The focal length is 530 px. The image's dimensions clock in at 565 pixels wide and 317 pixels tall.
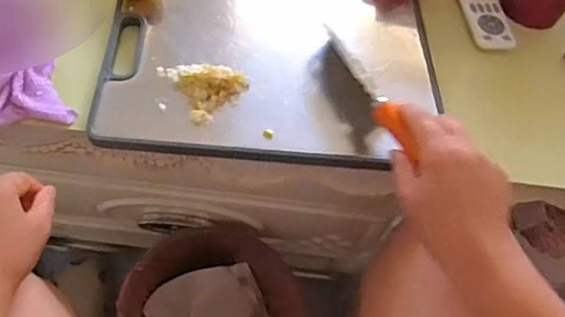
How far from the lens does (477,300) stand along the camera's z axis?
1.368 feet

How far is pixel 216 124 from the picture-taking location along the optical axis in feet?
1.676

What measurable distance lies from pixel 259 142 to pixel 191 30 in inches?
6.59

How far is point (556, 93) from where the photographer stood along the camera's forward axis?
2.014ft

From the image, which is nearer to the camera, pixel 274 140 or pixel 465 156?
pixel 465 156

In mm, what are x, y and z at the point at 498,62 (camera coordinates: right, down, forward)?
(236, -111, 624)

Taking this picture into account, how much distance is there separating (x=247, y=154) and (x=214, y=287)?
300 millimetres

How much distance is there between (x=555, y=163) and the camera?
576 millimetres

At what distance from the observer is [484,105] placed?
0.612m

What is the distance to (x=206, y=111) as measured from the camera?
0.514 m

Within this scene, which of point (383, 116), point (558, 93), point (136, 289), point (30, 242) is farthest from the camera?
point (136, 289)

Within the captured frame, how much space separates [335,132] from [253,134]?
10.0 centimetres

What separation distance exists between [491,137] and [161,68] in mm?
357

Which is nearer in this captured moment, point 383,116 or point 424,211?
point 424,211

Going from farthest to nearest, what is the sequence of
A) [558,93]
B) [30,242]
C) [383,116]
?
[558,93] > [383,116] > [30,242]

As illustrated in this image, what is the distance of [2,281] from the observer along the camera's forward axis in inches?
14.90

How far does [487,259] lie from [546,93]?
28.2 cm

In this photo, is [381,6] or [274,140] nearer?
[274,140]

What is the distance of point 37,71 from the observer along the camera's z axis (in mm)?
514

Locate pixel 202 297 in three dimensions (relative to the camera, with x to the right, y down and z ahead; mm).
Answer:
(-113, 185, 735)

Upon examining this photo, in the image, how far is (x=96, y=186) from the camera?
68.3cm

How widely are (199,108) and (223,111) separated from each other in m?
0.024

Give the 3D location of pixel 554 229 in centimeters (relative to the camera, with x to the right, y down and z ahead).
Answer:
(38.3, 9.6, 85.0)
